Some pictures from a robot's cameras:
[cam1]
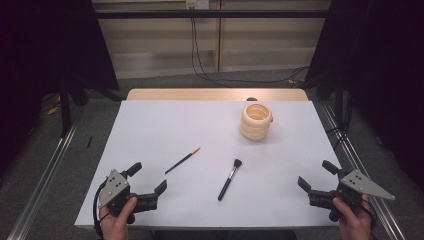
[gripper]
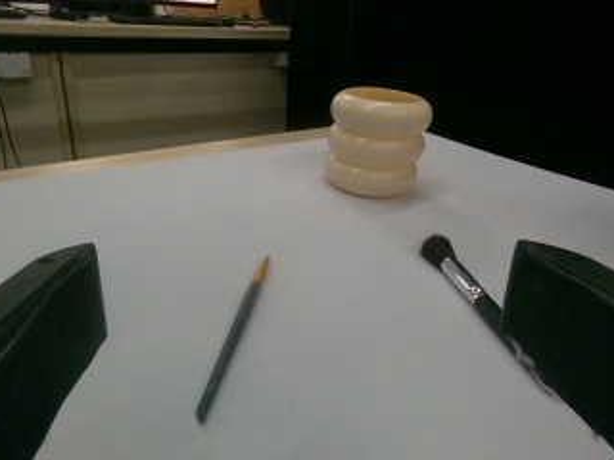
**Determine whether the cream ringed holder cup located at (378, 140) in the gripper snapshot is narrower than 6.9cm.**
No.

